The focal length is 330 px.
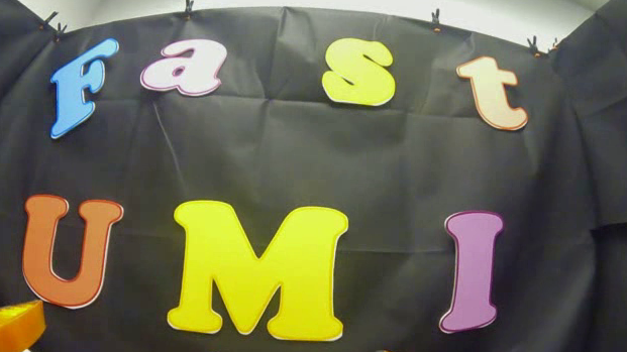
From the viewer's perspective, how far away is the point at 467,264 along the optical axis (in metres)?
0.638

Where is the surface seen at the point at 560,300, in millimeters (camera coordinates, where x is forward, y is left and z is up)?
(601, -652, -337)

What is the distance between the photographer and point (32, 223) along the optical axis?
606mm

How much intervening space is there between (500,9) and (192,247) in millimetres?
1666

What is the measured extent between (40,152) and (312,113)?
0.793 meters

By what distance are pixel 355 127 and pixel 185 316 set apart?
62.2cm

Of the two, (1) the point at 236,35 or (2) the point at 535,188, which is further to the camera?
(1) the point at 236,35

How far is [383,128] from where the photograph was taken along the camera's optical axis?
2.576ft

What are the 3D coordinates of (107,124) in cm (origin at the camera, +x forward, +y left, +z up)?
(73.6, 54.6, 17.4)

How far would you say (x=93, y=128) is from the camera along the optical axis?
0.729m

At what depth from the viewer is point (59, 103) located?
0.767 metres

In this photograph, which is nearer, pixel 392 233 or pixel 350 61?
pixel 392 233

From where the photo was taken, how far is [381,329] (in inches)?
23.01

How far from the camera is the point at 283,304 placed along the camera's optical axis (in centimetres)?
59.1

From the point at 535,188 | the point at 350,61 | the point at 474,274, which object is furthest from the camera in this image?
the point at 350,61

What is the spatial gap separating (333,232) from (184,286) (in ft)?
1.109

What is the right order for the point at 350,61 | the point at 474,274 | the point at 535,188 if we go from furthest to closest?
the point at 350,61, the point at 535,188, the point at 474,274

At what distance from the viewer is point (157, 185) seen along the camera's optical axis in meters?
0.682

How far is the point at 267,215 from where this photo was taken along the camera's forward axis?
66.7cm

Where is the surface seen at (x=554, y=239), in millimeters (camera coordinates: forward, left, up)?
(663, -635, -164)

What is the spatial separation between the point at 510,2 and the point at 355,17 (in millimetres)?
1019

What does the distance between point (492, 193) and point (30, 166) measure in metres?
1.258

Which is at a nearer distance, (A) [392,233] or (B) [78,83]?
(A) [392,233]
